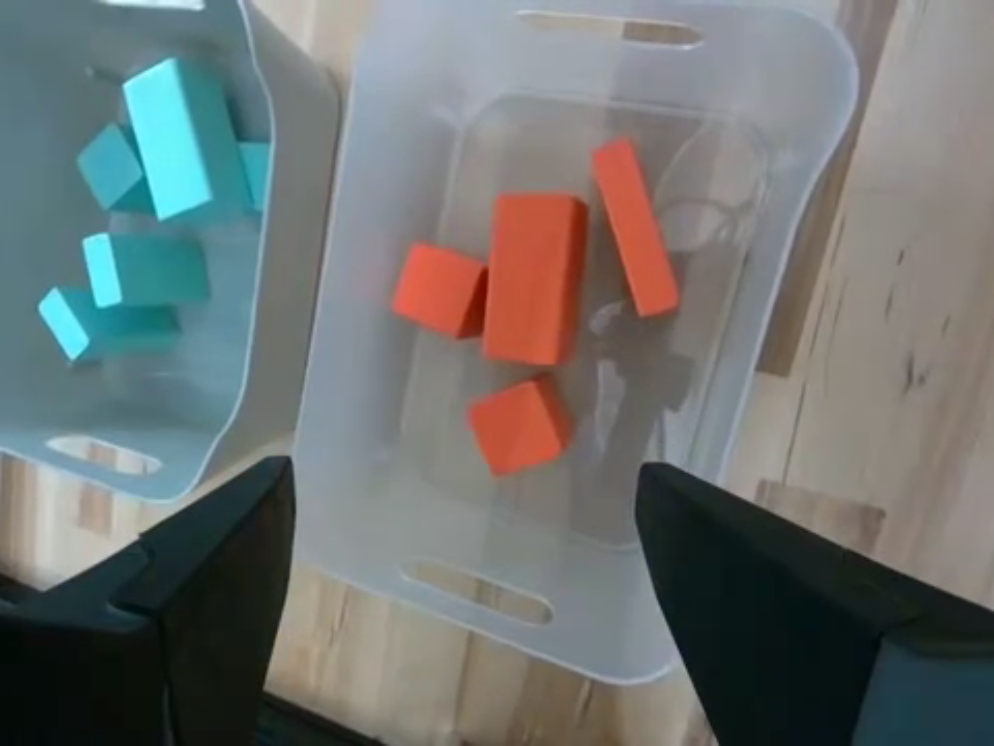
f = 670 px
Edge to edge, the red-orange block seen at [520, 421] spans 1.4 in.
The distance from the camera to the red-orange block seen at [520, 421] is 9.9 in.
